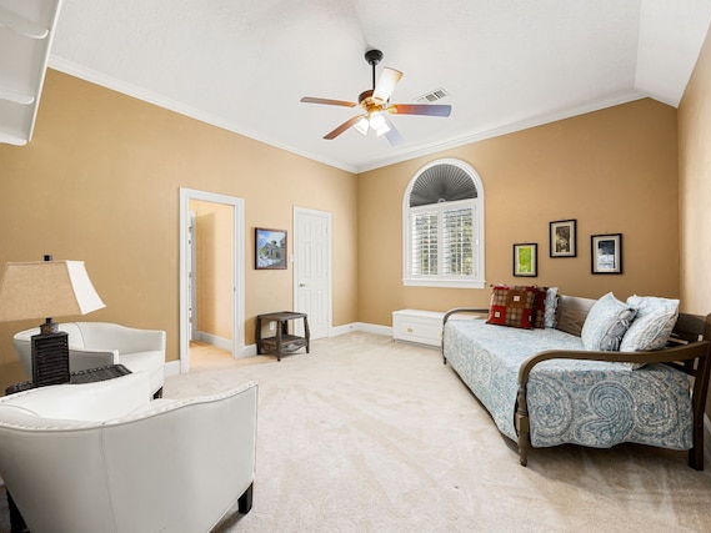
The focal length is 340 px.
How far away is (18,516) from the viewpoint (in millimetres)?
1509

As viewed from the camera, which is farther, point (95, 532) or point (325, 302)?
point (325, 302)

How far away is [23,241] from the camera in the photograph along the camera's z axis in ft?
9.47

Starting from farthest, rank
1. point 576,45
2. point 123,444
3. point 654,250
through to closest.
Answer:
1. point 654,250
2. point 576,45
3. point 123,444

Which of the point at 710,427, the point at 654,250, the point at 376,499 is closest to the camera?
the point at 376,499

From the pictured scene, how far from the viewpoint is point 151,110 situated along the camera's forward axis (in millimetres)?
3666

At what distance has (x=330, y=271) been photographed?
5.79m

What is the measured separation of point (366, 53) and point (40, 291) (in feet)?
9.17

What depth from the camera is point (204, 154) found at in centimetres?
412

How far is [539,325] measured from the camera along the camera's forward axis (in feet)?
11.6

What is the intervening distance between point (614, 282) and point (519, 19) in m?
2.85

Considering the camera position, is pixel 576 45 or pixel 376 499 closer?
pixel 376 499

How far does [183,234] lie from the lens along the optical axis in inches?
153

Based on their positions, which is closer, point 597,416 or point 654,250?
point 597,416

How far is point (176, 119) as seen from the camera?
387 centimetres

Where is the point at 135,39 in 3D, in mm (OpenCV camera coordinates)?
(-1763, -1823, 2747)

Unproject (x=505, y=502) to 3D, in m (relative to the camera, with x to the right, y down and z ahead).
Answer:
(0.76, 1.20, 1.73)

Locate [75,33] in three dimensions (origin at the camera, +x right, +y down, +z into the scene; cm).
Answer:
(-219, -182, 268)

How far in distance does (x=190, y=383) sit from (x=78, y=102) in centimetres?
288

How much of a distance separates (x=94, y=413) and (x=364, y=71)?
3254 millimetres

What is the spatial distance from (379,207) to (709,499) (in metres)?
5.00

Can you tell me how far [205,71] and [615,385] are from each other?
160 inches

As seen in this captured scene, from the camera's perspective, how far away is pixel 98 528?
1.09 meters
